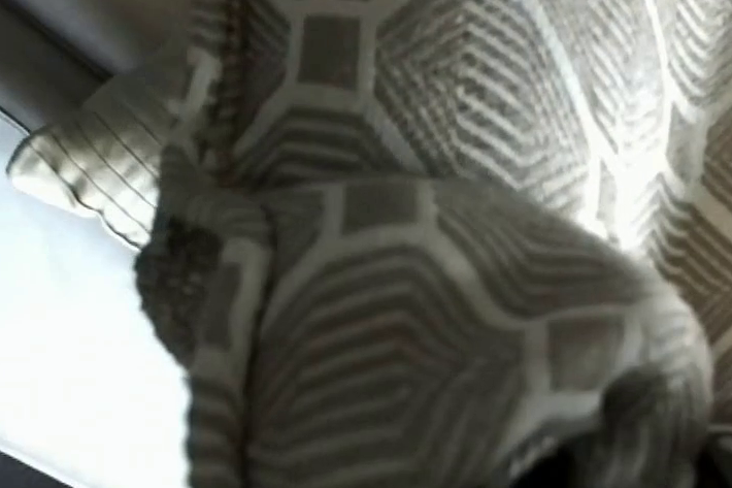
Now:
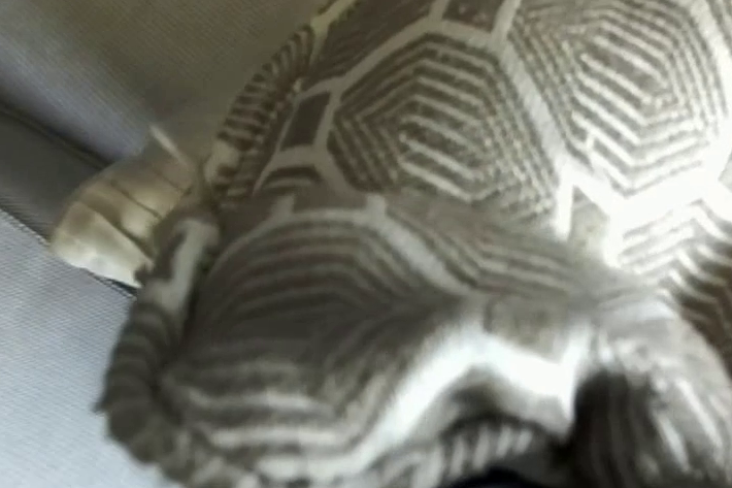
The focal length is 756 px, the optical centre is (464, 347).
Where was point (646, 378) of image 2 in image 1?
moved
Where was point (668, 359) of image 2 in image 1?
moved
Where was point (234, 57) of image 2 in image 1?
out of view
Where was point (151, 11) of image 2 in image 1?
out of view
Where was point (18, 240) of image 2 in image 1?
out of view
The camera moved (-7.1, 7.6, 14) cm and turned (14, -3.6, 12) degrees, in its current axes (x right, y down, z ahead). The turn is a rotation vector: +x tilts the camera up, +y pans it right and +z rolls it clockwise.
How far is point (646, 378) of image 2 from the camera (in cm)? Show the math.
Match in image 1: it moved, so can't triangulate
Estimated depth ≈ 9.7 cm
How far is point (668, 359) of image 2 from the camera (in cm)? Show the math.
Match in image 1: it moved, so can't triangulate
Estimated depth ≈ 9.8 cm
